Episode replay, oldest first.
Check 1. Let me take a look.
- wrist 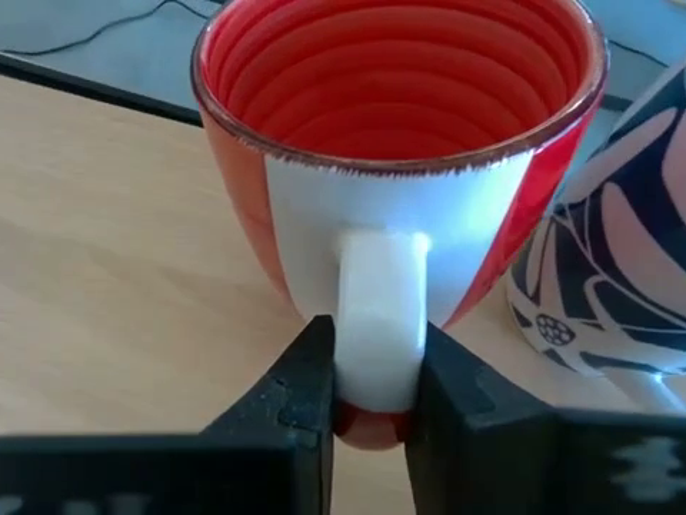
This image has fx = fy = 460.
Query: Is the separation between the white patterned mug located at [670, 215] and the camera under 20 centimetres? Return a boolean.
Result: True
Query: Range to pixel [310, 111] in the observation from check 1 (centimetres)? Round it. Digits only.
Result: 14
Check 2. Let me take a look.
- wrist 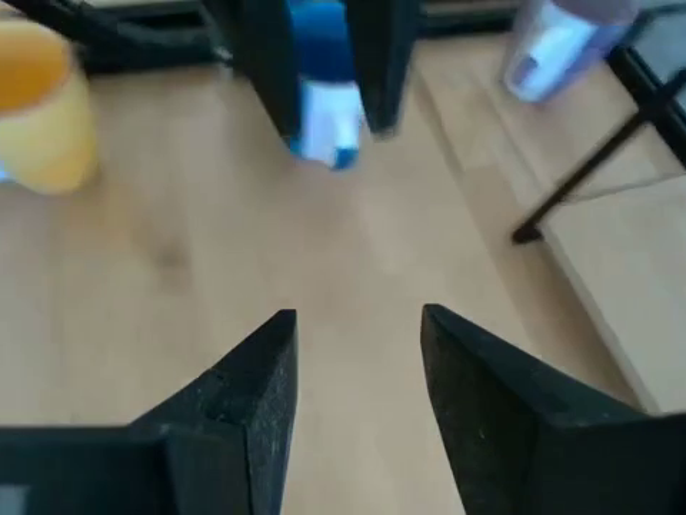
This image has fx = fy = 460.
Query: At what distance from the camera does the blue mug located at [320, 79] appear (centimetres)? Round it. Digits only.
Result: 33
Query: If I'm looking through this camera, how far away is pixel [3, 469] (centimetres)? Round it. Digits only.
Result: 3
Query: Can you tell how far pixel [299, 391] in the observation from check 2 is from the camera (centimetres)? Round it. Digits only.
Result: 32
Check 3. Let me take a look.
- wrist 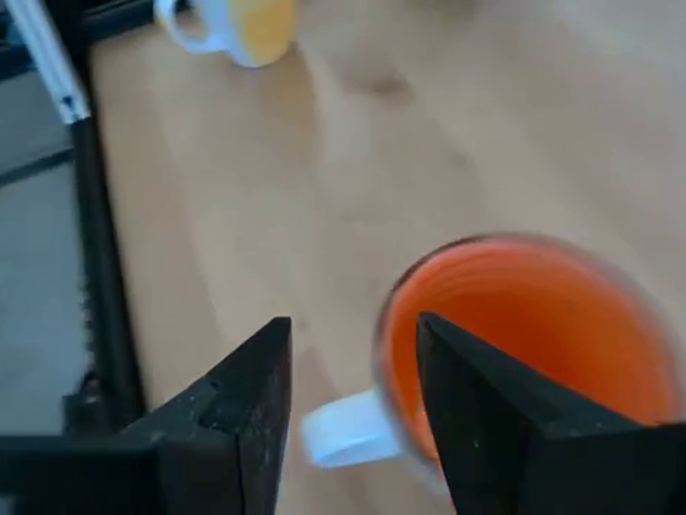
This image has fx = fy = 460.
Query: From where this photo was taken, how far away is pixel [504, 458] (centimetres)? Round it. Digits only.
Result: 7
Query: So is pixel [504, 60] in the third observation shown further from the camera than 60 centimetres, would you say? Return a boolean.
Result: False
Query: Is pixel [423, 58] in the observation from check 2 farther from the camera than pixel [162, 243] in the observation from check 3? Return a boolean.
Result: True
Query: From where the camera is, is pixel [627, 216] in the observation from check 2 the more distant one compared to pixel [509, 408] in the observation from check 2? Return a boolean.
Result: True
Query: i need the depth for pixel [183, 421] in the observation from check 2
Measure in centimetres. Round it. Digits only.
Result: 6
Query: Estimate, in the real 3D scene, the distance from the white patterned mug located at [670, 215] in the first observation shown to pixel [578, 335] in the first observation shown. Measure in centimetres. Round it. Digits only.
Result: 6
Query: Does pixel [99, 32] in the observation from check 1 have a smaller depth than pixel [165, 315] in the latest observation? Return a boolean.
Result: False
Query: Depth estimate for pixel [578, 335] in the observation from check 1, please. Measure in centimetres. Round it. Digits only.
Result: 16
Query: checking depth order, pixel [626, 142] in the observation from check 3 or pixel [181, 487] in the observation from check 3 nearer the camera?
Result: pixel [181, 487] in the observation from check 3
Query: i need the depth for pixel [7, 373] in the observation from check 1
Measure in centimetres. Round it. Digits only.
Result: 15
